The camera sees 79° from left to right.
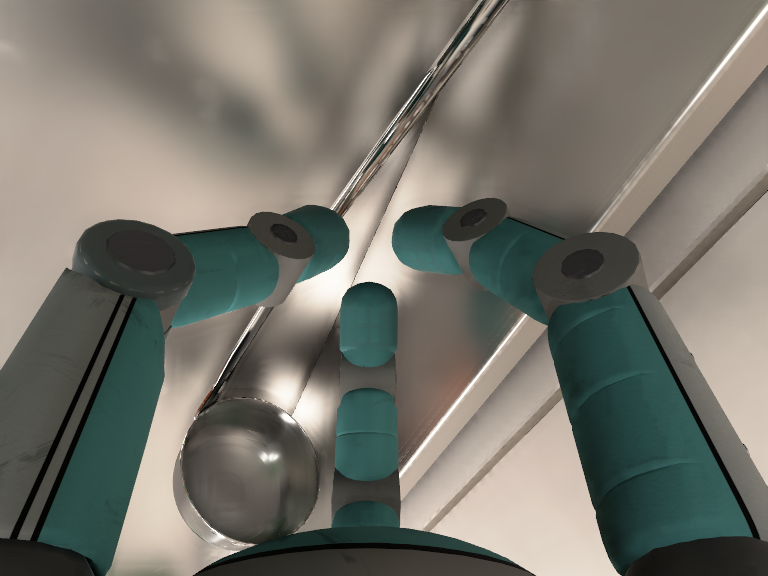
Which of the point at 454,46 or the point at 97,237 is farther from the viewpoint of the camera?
the point at 454,46

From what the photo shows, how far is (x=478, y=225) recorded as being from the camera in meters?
0.129

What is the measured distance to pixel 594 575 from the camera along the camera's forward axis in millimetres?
166

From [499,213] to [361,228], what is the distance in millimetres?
110

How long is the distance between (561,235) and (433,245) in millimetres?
40

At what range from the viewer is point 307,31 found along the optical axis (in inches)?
6.08

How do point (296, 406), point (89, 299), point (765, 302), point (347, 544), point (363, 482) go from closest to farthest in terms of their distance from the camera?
1. point (347, 544)
2. point (89, 299)
3. point (765, 302)
4. point (363, 482)
5. point (296, 406)

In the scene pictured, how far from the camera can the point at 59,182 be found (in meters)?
0.153

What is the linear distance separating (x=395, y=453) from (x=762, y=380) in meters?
0.108

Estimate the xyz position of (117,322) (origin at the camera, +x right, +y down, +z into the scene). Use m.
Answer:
(-0.045, 0.006, 0.079)

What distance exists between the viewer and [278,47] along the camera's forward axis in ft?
0.505

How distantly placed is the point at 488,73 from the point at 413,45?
30 millimetres

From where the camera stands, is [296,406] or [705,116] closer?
[705,116]

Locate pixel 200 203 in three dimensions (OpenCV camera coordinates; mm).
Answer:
(-72, -33, 181)

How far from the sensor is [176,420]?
27.1 cm

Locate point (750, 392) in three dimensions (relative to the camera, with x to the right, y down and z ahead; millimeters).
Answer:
(100, 29, 127)

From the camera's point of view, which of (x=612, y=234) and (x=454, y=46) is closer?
(x=612, y=234)

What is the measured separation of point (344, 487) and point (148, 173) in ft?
0.416

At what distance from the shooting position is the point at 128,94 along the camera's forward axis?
14.4 cm

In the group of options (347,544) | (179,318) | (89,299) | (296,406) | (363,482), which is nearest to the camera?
(347,544)

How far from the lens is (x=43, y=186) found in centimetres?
15.2

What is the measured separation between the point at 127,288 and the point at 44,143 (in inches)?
3.63

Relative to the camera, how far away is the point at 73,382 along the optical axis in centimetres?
6.8
